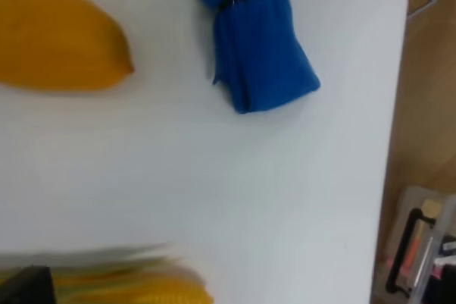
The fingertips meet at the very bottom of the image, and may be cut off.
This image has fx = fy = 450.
To aim straight at the cloth at (263, 66), how far up or down in the tool frame should the gripper travel?
(1) up by 3 cm
(2) down by 3 cm
Answer: (1)
What's the approach distance from the fingertips to the cloth at (263, 66)?
(1) 20 cm
(2) 13 cm
Answer: (1)
